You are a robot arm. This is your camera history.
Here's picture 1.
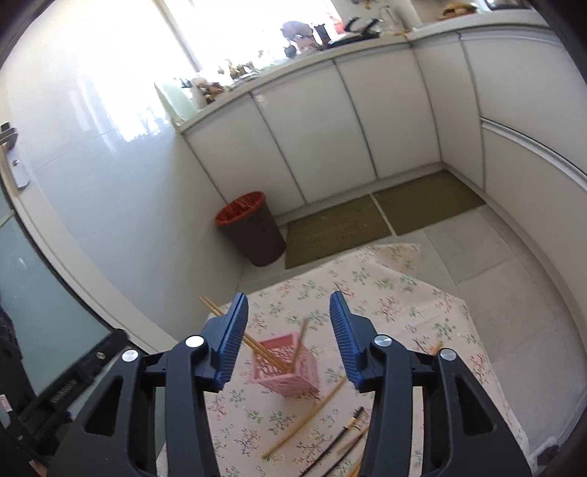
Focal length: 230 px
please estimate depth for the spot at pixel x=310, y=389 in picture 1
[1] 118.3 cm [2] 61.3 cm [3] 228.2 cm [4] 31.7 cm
[4]
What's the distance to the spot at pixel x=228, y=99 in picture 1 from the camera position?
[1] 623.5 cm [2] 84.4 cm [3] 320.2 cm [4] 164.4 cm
[2]
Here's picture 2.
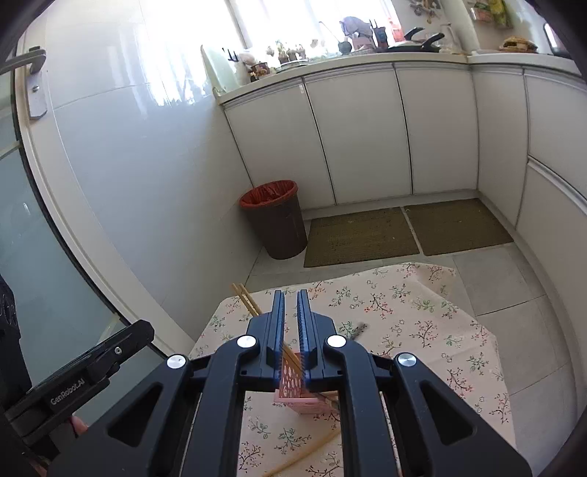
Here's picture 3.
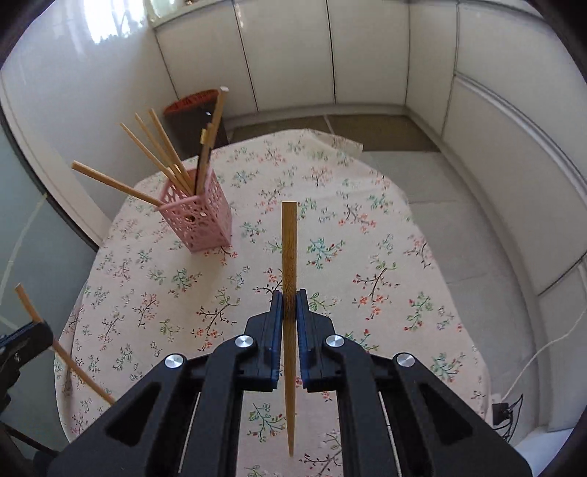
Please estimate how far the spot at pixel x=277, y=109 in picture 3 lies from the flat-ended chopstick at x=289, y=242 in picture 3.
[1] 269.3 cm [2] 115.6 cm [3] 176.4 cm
[2]
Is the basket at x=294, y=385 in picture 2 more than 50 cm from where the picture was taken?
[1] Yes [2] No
[2]
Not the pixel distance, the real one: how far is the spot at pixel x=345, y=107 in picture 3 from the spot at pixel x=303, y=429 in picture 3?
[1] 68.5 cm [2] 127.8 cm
[2]
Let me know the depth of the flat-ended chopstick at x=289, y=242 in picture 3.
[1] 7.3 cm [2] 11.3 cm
[2]
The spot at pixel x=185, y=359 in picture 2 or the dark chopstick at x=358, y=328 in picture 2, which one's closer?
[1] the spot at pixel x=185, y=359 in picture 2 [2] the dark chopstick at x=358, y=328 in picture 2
[1]
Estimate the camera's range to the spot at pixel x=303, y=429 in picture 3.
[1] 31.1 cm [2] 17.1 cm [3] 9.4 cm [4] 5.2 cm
[2]
